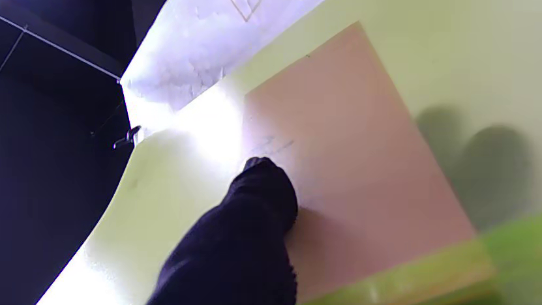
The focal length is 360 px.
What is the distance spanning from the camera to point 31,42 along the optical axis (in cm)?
311.8

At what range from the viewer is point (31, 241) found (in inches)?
99.12

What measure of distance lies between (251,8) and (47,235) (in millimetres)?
2459

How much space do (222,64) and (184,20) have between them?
0.700ft

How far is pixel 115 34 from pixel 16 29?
896 millimetres

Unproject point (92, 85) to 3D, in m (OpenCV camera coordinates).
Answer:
(-1.602, -0.596, 3.527)

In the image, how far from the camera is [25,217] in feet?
8.508

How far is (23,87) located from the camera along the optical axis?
328.7cm

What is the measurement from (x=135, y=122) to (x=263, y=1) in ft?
1.776

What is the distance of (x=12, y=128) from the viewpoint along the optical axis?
2.971 m

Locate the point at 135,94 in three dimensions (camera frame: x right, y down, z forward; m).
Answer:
(-0.404, -0.172, 1.164)

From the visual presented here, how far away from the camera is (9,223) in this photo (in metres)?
2.500

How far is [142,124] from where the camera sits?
110.1 cm

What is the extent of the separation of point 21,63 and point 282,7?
3.126 metres

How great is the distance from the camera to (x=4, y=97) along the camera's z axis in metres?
3.082

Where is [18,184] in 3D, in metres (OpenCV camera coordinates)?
(-1.747, 0.235, 2.718)

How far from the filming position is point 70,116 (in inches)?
136.08
